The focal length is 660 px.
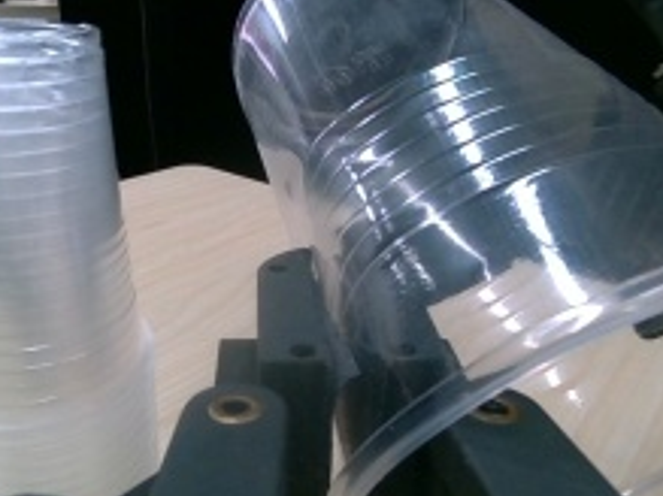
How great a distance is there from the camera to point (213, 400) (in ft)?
0.230

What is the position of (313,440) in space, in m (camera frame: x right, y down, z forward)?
(-0.002, 0.023, 0.079)

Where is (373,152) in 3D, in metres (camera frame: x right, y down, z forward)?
(0.006, -0.013, 0.094)

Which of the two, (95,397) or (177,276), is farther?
(177,276)

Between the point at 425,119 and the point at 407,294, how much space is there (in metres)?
0.026

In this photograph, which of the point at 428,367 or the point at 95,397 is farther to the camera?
the point at 95,397

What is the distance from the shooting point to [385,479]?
7.8 centimetres

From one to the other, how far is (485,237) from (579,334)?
15 millimetres

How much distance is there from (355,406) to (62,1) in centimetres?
138.5

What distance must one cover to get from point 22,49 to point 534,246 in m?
0.124

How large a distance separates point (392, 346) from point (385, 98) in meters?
0.038

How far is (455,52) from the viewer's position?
97 mm

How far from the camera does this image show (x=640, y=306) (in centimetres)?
6.8

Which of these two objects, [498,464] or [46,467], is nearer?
[498,464]

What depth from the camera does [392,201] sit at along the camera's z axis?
8.7 cm

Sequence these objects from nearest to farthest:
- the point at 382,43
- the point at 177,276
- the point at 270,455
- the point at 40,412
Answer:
1. the point at 270,455
2. the point at 382,43
3. the point at 40,412
4. the point at 177,276

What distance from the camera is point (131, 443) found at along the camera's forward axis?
18.7 centimetres

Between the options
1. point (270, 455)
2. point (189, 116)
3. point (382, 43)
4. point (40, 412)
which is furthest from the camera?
point (189, 116)

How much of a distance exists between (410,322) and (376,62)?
0.140ft

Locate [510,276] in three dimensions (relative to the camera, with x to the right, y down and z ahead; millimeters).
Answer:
(19, 3, 74)

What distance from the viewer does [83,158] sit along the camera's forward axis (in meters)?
0.159

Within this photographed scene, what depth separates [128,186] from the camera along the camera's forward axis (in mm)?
621

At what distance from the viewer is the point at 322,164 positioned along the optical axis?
0.337 ft
